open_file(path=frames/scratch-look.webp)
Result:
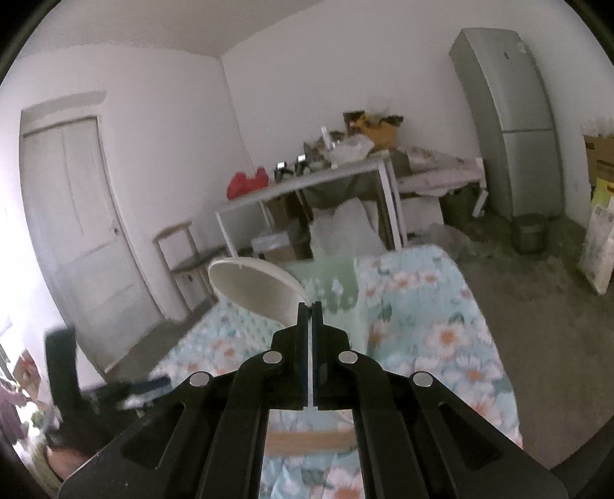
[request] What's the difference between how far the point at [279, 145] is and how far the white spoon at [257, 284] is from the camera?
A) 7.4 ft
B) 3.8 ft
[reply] A
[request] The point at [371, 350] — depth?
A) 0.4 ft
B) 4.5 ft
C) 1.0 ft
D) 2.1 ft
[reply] C
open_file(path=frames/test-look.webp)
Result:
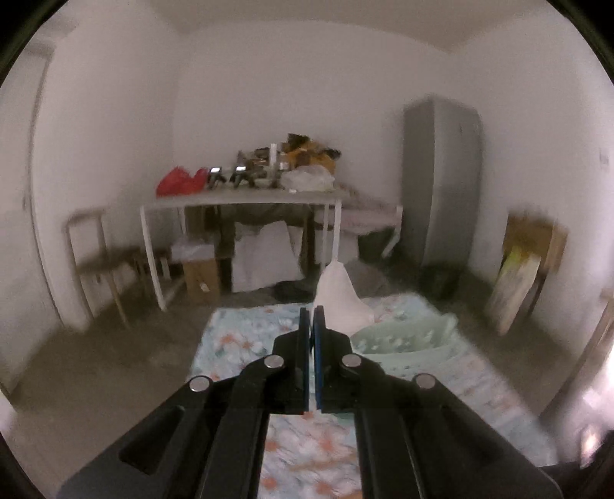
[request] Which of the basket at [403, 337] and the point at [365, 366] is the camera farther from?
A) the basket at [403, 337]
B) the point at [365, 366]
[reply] A
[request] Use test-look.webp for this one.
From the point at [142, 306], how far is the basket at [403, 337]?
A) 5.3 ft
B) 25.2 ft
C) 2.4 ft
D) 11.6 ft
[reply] A
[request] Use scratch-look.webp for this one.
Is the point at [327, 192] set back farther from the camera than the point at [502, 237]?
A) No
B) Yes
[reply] B
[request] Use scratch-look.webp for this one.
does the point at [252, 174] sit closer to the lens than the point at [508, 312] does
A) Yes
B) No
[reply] B
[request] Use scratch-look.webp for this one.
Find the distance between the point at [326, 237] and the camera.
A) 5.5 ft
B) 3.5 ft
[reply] A
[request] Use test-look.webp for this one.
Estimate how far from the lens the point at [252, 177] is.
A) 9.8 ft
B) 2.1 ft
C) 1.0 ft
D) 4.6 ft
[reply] D
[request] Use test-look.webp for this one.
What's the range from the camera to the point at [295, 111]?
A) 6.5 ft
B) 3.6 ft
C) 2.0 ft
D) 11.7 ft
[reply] A
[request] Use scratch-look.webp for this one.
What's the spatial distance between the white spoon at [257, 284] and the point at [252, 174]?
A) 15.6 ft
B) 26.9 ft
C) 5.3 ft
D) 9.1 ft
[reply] D
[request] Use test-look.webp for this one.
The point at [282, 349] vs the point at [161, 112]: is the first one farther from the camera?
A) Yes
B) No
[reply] B
